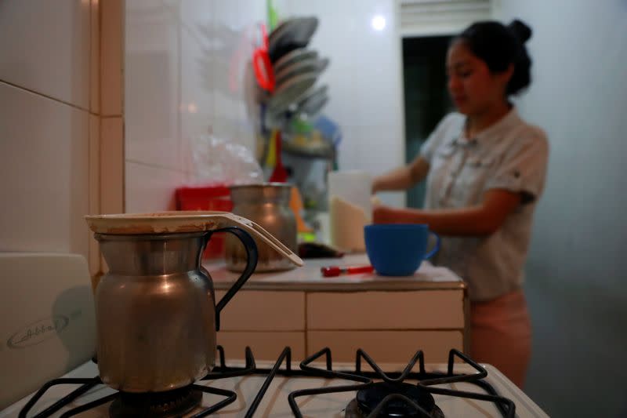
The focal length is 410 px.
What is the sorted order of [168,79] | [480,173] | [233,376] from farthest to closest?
[480,173]
[168,79]
[233,376]

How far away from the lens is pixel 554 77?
5.49 feet

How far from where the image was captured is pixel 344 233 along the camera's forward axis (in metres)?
1.12

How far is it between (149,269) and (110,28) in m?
0.47

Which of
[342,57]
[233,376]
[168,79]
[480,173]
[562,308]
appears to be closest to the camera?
[233,376]

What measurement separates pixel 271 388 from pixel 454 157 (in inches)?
43.8

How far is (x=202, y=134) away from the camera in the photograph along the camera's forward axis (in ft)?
3.36

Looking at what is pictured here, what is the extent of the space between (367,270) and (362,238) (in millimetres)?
340

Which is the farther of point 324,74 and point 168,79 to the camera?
point 324,74

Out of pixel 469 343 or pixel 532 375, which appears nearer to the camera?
pixel 469 343

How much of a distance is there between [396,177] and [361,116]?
1.87 ft

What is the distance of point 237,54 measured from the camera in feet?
4.36

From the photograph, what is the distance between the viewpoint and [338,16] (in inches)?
83.0

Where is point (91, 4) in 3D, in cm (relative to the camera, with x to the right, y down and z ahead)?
(-34, -31, 63)

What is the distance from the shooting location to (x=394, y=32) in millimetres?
2090

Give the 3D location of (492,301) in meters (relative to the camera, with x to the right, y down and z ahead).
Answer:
(0.52, 0.27, 1.21)

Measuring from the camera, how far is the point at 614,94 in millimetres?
1257

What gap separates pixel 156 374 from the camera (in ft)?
1.22

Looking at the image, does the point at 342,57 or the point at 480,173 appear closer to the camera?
the point at 480,173

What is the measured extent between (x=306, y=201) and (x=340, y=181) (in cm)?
75

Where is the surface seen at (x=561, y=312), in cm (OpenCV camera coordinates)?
(93, 39, 154)

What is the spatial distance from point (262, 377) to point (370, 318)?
242 mm

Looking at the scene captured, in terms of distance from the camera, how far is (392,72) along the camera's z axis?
208 centimetres
